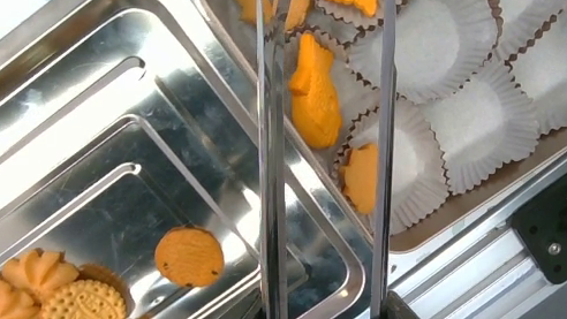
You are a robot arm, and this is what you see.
<question>With the gripper not moving, is it right or left that the orange cookie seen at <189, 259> must go in the image to align with it?</question>
<answer>right</answer>
<question>As pictured, are the gripper fingers to the right or the left of the silver tray seen at <115, 134>?</question>
<answer>right</answer>
<question>To reach the silver tray seen at <115, 134>, which vertical direction in the picture must the orange cookie travel?</question>
<answer>up</answer>
